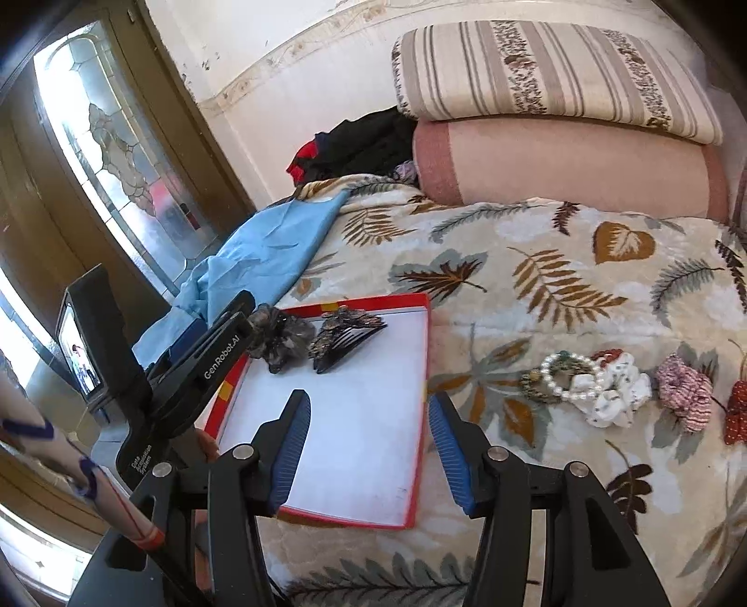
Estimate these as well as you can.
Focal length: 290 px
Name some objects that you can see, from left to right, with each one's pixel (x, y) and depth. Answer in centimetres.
- light blue cloth: [264, 257], 61.9 cm
- black hair claw clip: [342, 329], 32.6 cm
- white tray with red border: [359, 462], 25.2 cm
- white pearl bracelet: [557, 391], 22.6 cm

